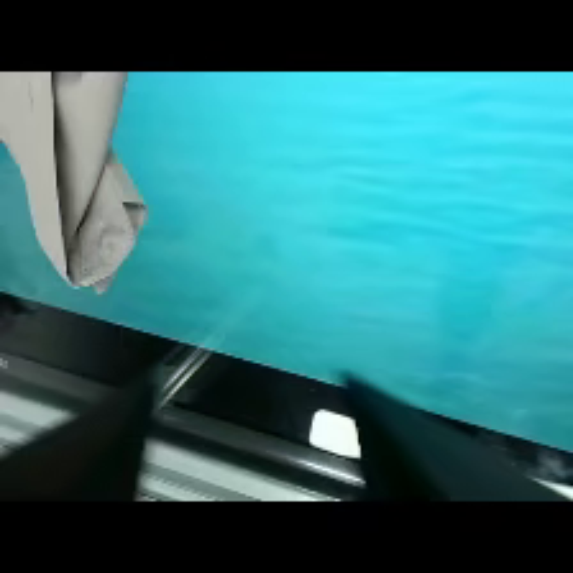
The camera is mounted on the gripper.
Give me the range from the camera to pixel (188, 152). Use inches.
About 10.5 in from the camera.
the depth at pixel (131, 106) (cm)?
Roughly 27.1 cm from the viewpoint.
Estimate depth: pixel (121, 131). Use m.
Around 0.276 m.
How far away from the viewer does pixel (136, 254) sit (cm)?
About 29.1 cm from the camera.
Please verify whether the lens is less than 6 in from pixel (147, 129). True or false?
false
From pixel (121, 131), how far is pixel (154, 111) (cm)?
Estimated: 2.0 cm.
